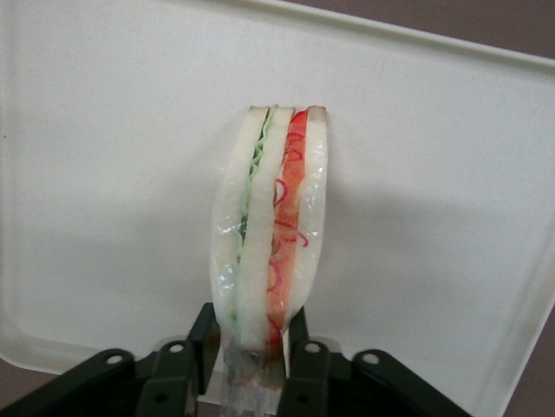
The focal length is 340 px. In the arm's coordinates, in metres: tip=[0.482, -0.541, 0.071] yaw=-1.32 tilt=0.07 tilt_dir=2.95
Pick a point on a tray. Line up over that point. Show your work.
Tray: at (126, 95)
Where the gripper would land: (254, 320)
Error right in the image ≈ -0.082 m
Error up in the image ≈ 0.113 m
Image right, in the arm's axes = (cos(yaw), sin(yaw)) = (cos(-1.32), sin(-1.32)) = (0.248, -0.969)
Image up, in the arm's axes = (-sin(yaw), cos(yaw)) = (0.969, 0.248)
Move = error right × image right + error up × image up = -0.082 × (0.248, -0.969) + 0.113 × (0.969, 0.248) = (0.089, 0.107) m
New position = tip + move = (0.482, -0.541) + (0.089, 0.107) = (0.571, -0.434) m
Length of the move = √(0.089² + 0.107²) = 0.139 m
Already lined up (within 0.02 m)? 0.139 ≥ 0.02, so no
